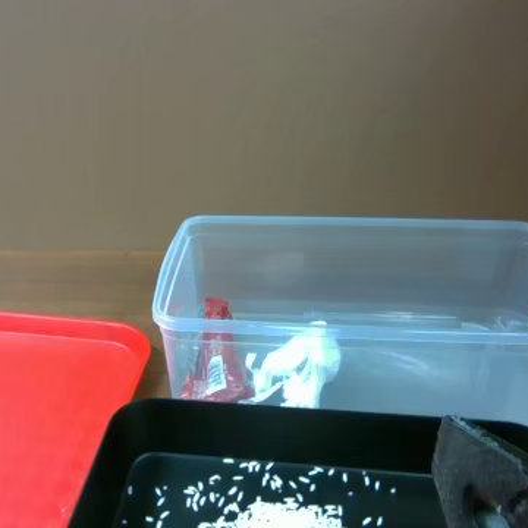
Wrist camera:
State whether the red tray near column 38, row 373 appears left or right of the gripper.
left
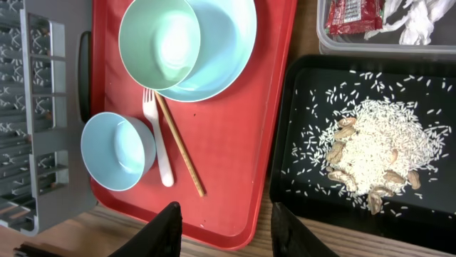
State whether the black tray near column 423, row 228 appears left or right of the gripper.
right
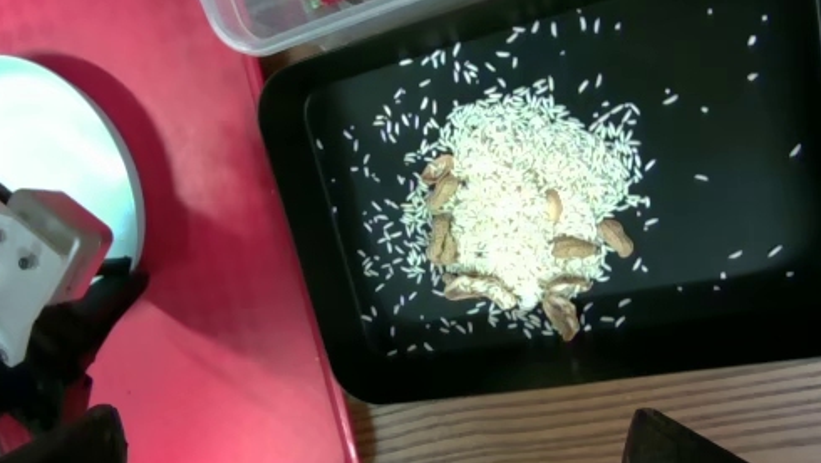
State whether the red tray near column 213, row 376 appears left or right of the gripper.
left
